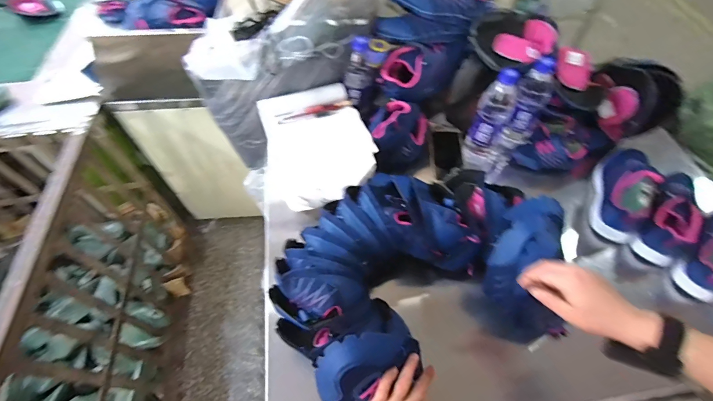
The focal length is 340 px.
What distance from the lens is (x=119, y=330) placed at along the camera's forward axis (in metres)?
0.902

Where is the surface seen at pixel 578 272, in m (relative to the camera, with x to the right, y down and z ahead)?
(0.274, 0.090, 0.425)

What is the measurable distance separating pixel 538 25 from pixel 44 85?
136.1cm

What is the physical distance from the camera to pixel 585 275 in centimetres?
42.3

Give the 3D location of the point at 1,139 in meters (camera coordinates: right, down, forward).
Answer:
(-0.931, -0.159, 0.900)

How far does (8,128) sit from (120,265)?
0.505 metres

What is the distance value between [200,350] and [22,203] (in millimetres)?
762

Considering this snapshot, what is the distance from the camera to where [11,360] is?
0.600m

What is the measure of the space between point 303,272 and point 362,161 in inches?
11.57

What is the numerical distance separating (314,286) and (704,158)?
1500 mm

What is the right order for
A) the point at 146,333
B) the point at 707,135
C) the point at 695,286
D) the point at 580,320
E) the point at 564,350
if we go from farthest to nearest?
the point at 707,135 > the point at 146,333 > the point at 564,350 > the point at 695,286 > the point at 580,320

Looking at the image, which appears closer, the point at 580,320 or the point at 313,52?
the point at 580,320

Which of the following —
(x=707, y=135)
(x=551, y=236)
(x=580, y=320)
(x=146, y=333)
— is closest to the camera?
(x=580, y=320)

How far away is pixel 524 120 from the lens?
29.62 inches

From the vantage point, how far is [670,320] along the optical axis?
382mm

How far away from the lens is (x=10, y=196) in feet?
3.622

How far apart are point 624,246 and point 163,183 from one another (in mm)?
1445

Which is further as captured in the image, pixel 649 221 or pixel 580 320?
pixel 649 221

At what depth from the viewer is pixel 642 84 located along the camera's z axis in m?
0.719

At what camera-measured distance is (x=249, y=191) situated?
1.087 metres

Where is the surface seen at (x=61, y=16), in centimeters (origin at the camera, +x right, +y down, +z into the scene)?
(-118.4, -73.8, 137.9)

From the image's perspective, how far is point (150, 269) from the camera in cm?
116.2

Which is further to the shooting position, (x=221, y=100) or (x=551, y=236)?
(x=221, y=100)
